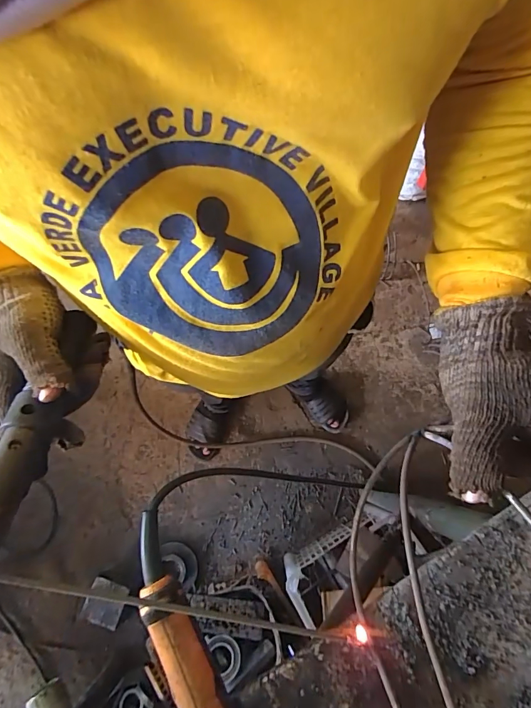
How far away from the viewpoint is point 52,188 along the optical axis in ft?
0.60

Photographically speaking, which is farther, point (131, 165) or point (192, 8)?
point (131, 165)

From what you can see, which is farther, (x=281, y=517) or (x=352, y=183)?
(x=281, y=517)

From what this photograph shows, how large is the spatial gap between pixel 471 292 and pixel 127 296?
23.4 centimetres

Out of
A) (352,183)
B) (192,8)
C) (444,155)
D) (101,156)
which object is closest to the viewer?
(192,8)

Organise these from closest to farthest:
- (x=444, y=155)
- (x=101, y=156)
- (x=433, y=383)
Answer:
(x=101, y=156), (x=444, y=155), (x=433, y=383)

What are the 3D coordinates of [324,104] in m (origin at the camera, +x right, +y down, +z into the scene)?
(0.024, -0.102, 0.166)

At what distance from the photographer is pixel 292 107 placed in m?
0.17

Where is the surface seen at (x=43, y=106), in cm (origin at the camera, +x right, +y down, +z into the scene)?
(-8.5, -9.4, 15.5)

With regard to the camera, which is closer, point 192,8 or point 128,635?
point 192,8

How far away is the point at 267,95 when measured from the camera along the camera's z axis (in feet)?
0.53

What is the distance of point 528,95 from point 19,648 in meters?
1.47

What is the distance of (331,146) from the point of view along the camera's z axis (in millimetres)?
194

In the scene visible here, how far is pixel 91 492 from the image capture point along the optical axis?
1.18 meters

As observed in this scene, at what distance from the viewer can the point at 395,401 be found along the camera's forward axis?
125.1cm

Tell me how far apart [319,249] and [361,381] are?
1.08 metres

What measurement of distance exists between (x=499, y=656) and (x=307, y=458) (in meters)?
0.90

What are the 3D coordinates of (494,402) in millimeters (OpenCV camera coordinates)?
(148, 31, 264)

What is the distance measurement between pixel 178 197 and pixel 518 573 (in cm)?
37.0

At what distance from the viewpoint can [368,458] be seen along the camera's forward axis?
1.21m

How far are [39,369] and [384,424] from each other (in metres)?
1.09

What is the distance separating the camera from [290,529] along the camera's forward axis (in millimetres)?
1149

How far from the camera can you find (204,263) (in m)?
0.23
